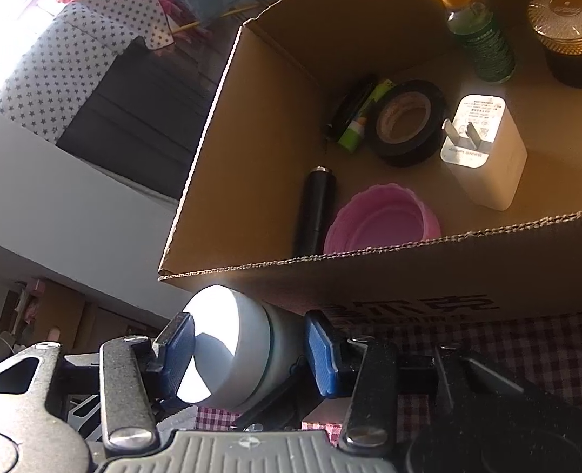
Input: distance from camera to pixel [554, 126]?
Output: Estimated at 194 mm.
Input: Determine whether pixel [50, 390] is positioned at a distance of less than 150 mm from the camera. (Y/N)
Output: Y.
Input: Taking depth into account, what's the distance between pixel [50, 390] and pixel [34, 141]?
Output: About 941 mm apart.
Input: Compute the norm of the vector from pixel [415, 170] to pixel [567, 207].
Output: Roughly 107 mm.
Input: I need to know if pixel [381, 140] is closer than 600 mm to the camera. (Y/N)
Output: Y.
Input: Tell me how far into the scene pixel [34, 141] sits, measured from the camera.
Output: About 787 mm.
